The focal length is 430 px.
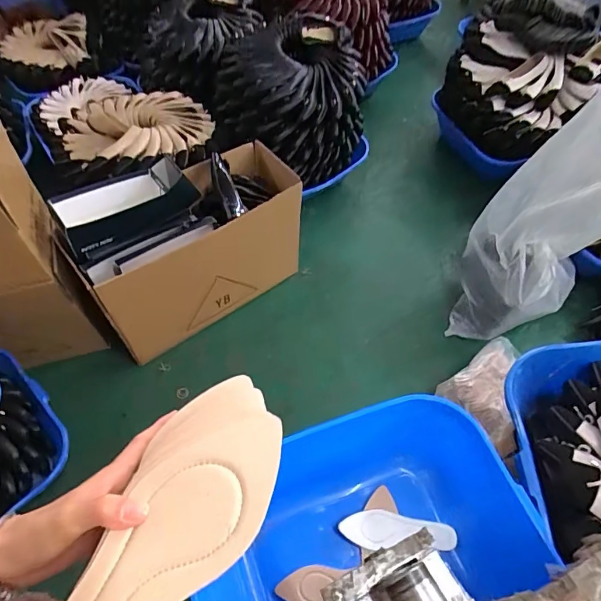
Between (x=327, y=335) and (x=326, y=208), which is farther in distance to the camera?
(x=326, y=208)

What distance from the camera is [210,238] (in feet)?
4.10

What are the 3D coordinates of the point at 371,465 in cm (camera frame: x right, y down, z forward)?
(15.0, 35.1, 89.1)

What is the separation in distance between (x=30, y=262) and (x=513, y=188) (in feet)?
4.69

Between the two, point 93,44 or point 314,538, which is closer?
point 314,538

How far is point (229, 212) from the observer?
4.153ft

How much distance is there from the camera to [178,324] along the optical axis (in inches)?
58.96

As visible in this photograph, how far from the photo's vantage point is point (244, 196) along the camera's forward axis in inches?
56.73

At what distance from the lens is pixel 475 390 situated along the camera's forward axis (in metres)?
1.27

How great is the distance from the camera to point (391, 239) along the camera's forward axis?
1.81m

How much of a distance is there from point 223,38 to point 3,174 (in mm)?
967

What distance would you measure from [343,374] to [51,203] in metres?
1.06

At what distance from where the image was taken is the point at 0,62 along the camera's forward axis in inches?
89.89

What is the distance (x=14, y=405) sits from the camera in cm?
115.0

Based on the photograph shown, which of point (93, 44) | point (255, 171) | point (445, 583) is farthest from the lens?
point (93, 44)

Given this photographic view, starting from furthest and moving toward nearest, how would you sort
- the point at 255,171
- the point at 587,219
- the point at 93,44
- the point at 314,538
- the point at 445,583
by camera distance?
the point at 93,44
the point at 255,171
the point at 587,219
the point at 314,538
the point at 445,583

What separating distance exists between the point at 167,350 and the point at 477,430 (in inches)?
44.19

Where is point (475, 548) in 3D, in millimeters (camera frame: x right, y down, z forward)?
(343, 489, 822)

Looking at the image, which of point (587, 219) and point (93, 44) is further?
point (93, 44)

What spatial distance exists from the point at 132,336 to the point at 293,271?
601 millimetres

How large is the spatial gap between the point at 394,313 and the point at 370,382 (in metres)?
0.28

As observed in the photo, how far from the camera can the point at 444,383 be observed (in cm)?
130.2

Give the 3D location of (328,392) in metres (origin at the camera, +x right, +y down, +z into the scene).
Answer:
(0.101, 0.338, 1.549)
